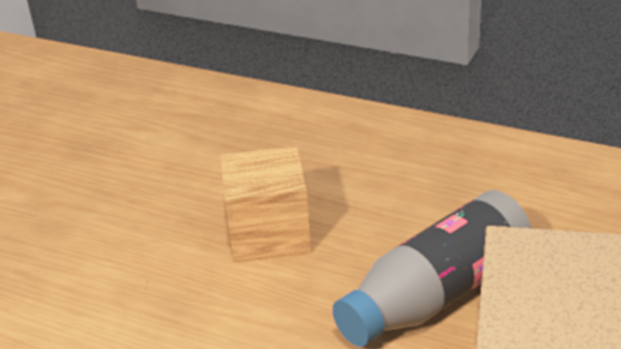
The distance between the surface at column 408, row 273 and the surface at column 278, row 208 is 106 mm.
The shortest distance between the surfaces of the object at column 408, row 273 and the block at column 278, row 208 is 63 mm.
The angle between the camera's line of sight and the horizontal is 35 deg.
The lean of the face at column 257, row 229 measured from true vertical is 0 deg.
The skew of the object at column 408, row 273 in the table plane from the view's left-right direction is 41 deg.
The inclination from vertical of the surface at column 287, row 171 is 90 deg.
